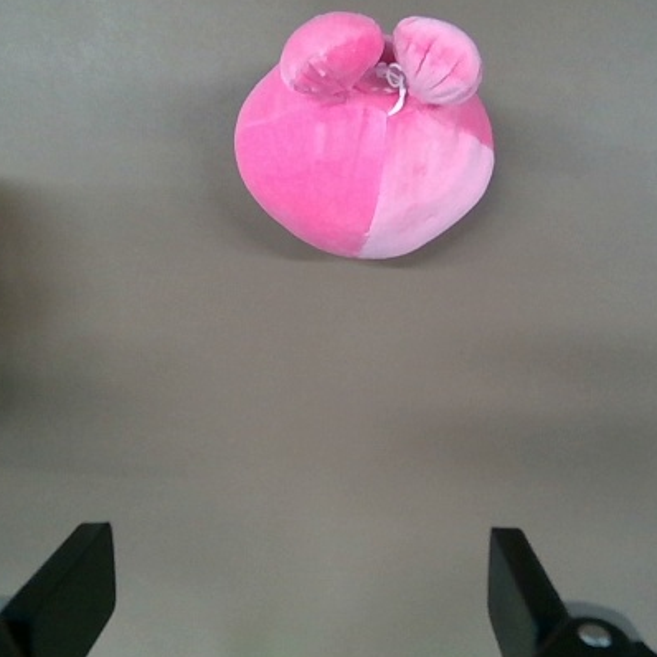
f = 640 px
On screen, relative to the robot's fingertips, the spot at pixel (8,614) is lower.
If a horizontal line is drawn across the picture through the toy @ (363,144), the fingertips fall below it.
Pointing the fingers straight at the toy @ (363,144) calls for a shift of 21mm to the right and 135mm up.
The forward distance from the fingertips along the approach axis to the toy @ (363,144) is 247mm.
